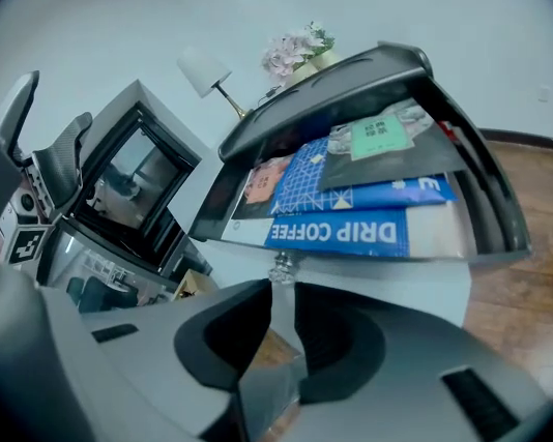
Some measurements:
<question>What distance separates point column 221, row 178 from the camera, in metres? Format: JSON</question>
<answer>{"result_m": 0.199}</answer>
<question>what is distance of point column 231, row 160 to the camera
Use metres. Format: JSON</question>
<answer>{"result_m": 0.192}</answer>
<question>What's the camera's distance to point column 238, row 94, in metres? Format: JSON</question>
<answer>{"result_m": 0.844}</answer>
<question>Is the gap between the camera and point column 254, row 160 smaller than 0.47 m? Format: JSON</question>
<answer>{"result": true}</answer>
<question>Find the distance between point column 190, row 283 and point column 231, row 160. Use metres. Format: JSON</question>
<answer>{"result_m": 1.121}</answer>
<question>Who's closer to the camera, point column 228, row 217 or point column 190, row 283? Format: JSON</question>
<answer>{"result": "point column 228, row 217"}</answer>
